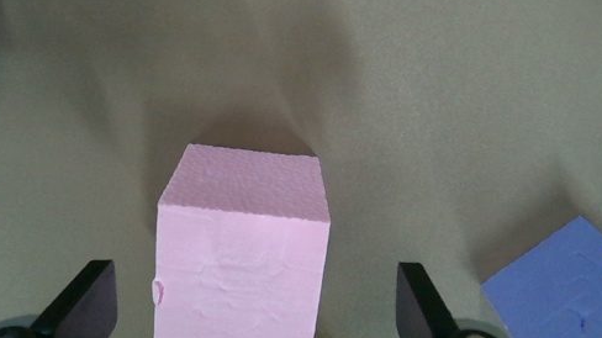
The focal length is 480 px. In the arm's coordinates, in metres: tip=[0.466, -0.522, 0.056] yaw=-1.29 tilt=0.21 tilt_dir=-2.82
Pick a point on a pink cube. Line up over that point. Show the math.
Pink cube: pixel (242, 258)
Where the gripper would land: (256, 287)
Error right in the image ≈ -0.004 m
Error up in the image ≈ 0.013 m
Image right, in the arm's axes = (cos(yaw), sin(yaw)) = (cos(-1.29), sin(-1.29)) = (0.277, -0.961)
Image up, in the arm's axes = (-sin(yaw), cos(yaw)) = (0.961, 0.277)
Move = error right × image right + error up × image up = -0.004 × (0.277, -0.961) + 0.013 × (0.961, 0.277) = (0.011, 0.007) m
New position = tip + move = (0.466, -0.522) + (0.011, 0.007) = (0.477, -0.515) m
Length of the move = √(0.011² + 0.007²) = 0.013 m
Lined up before moving (within 0.02 m)? 0.013 < 0.02, so yes
